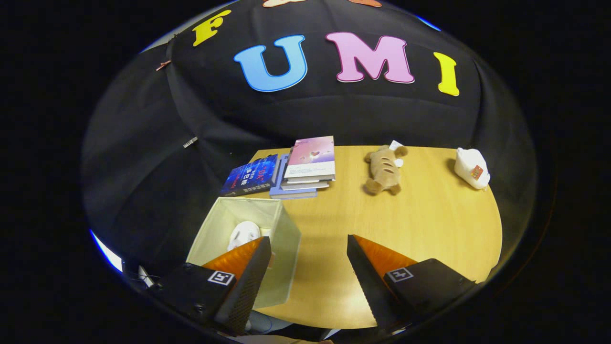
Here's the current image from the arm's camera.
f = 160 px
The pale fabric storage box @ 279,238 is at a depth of 290 millimetres.
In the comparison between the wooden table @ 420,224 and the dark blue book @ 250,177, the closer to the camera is the wooden table.
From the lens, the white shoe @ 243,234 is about 381 millimetres away.
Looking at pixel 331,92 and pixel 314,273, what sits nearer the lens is pixel 314,273.
